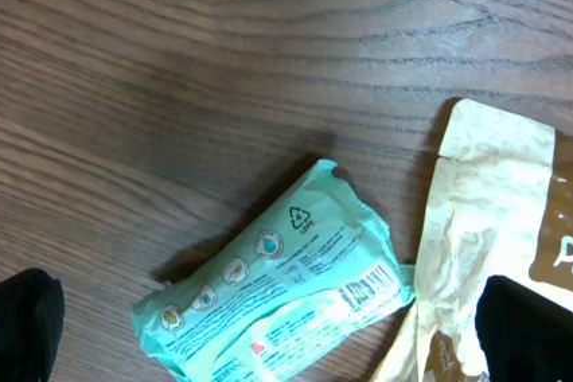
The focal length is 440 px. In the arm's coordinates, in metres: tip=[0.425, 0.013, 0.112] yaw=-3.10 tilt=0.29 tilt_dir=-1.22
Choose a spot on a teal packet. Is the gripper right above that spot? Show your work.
Teal packet: at (306, 279)
Spot straight below the gripper: (283, 168)
Gap right in the image ~ 0.011 m
Gap up in the image ~ -0.044 m
Image right, in the arm's axes = (cos(yaw), sin(yaw)) = (cos(-3.10), sin(-3.10)) = (-0.999, -0.042)
Image up, in the arm's axes = (-sin(yaw), cos(yaw)) = (0.042, -0.999)
Move = gap right * image right + gap up * image up = 0.011 * (-0.999, -0.042) + (-0.044) * (0.042, -0.999) = (-0.013, 0.043) m
New position = tip + move = (0.425, 0.013) + (-0.013, 0.043) = (0.412, 0.056) m
Distance to move = sqrt((-0.013)**2 + 0.043**2) = 0.045 m
Lined up (within 0.02 m)? 0.045 >= 0.02, so no
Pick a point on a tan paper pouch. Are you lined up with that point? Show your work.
Tan paper pouch: at (560, 215)
Spot straight below the gripper: (283, 168)
Gap right in the image ~ 0.111 m
Gap up in the image ~ -0.008 m
Image right, in the arm's axes = (cos(yaw), sin(yaw)) = (cos(-3.10), sin(-3.10)) = (-0.999, -0.042)
Image up, in the arm's axes = (-sin(yaw), cos(yaw)) = (0.042, -0.999)
Move = gap right * image right + gap up * image up = 0.111 * (-0.999, -0.042) + (-0.008) * (0.042, -0.999) = (-0.111, 0.003) m
New position = tip + move = (0.425, 0.013) + (-0.111, 0.003) = (0.314, 0.016) m
Distance to move = sqrt((-0.111)**2 + 0.003**2) = 0.111 m
Lined up (within 0.02 m)? 0.111 >= 0.02, so no
